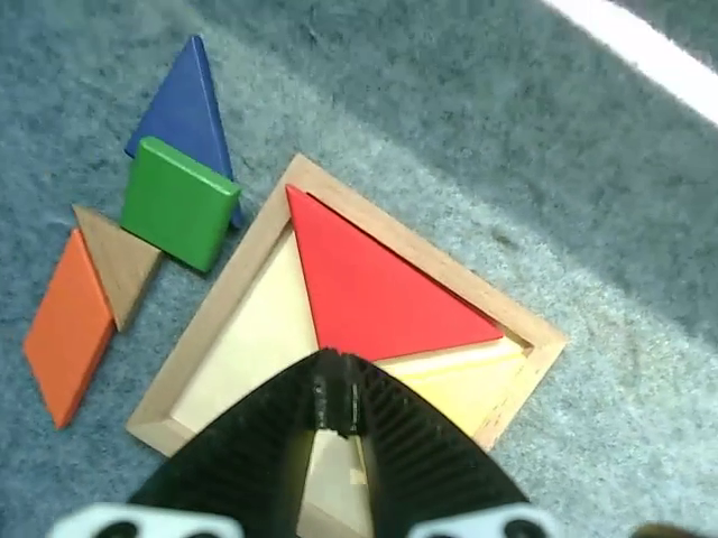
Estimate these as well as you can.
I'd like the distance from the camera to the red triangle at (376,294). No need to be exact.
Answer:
I'd estimate 0.18 m.
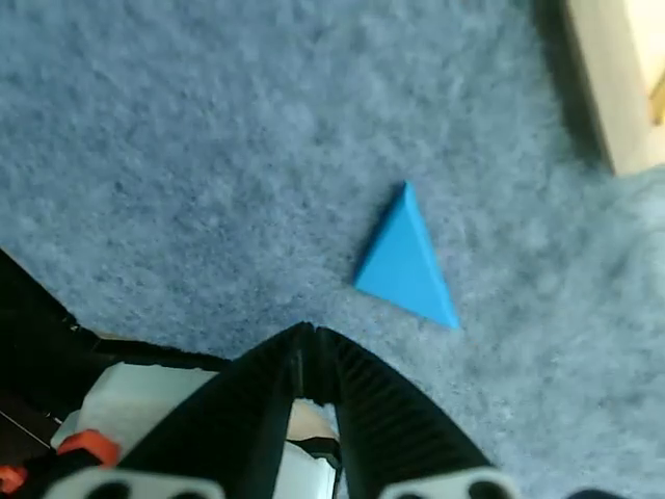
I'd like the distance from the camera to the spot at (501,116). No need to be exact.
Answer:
I'd estimate 0.11 m.
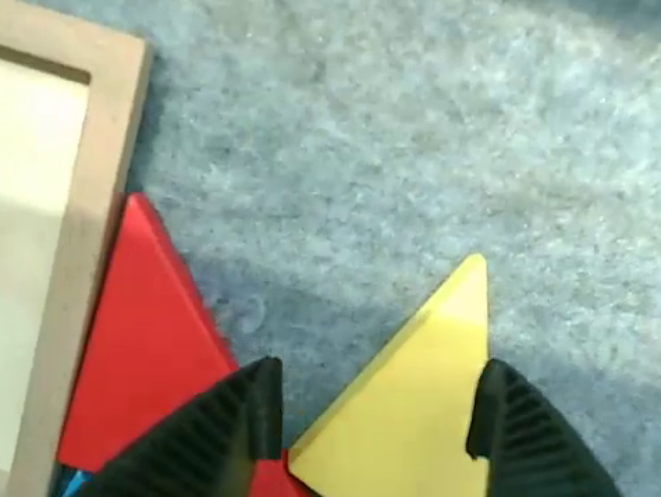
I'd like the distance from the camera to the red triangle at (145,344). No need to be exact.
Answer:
I'd estimate 0.14 m.
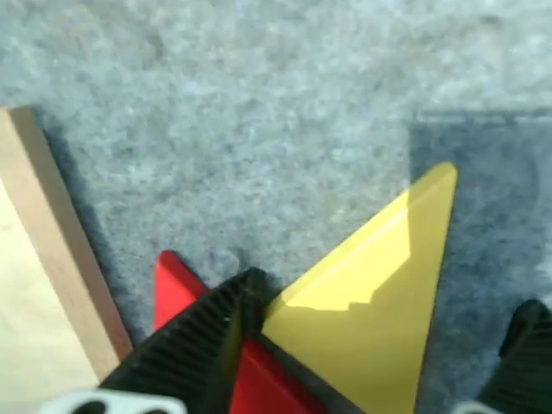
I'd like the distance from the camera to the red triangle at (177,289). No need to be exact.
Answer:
I'd estimate 0.11 m.
